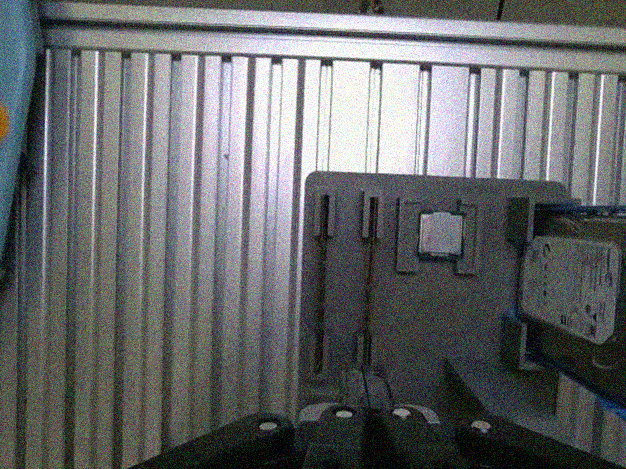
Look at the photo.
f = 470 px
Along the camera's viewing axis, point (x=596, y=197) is 14 inches out.
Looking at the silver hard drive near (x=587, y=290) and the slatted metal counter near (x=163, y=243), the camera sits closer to the silver hard drive.
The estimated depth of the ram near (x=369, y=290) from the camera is 14 inches.
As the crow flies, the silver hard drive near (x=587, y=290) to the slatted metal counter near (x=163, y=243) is 12 inches.
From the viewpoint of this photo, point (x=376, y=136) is 14 inches away.
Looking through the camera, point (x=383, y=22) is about 14 inches away.
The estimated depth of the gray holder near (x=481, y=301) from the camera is 14 inches.
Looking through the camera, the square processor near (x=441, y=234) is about 14 inches away.
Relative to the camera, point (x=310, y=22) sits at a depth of 14 inches.
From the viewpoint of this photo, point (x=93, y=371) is 15 inches away.
